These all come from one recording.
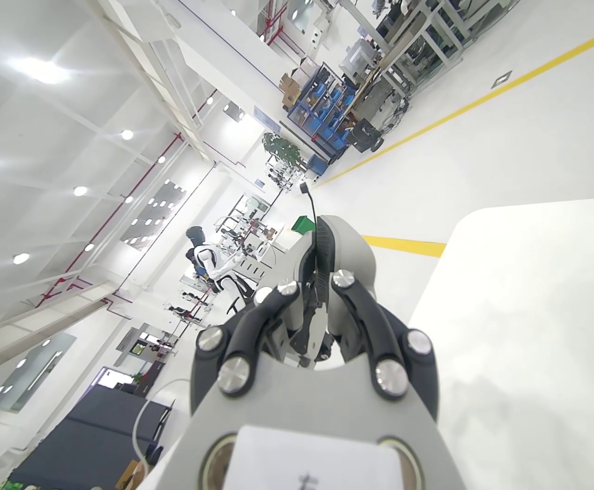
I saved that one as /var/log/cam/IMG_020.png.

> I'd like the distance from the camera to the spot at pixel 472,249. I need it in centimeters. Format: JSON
{"result_cm": 39}
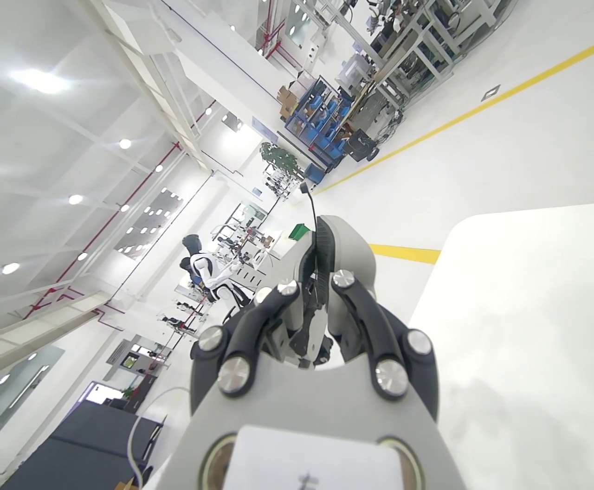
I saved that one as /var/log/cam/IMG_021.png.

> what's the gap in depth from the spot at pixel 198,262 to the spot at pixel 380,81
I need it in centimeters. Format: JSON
{"result_cm": 88}
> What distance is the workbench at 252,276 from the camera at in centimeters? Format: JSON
{"result_cm": 330}
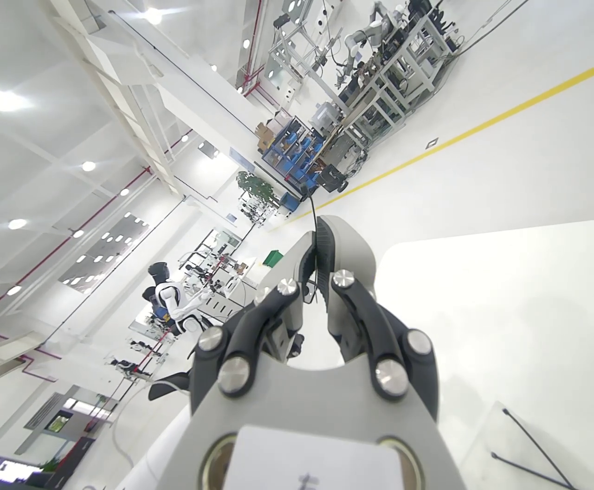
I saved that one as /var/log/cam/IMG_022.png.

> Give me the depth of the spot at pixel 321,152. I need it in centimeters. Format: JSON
{"result_cm": 424}
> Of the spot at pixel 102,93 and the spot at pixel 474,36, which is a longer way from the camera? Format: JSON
{"result": "spot at pixel 102,93"}
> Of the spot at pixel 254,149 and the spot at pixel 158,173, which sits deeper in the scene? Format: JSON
{"result": "spot at pixel 158,173"}
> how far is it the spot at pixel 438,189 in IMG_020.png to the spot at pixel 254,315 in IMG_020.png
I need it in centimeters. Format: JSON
{"result_cm": 187}
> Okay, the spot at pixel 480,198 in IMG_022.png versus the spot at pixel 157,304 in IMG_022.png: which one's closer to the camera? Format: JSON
{"result": "spot at pixel 480,198 in IMG_022.png"}
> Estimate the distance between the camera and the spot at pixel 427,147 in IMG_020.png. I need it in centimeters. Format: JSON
{"result_cm": 213}
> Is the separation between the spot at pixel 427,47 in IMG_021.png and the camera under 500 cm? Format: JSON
{"result": true}
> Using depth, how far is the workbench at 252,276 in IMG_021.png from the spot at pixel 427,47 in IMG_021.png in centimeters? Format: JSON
{"result_cm": 428}
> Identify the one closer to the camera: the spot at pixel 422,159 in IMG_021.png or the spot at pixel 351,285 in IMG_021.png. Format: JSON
{"result": "spot at pixel 351,285 in IMG_021.png"}
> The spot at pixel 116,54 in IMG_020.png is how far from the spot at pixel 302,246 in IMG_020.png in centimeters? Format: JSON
{"result_cm": 622}
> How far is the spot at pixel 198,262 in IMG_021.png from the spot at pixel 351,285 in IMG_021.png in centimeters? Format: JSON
{"result_cm": 275}
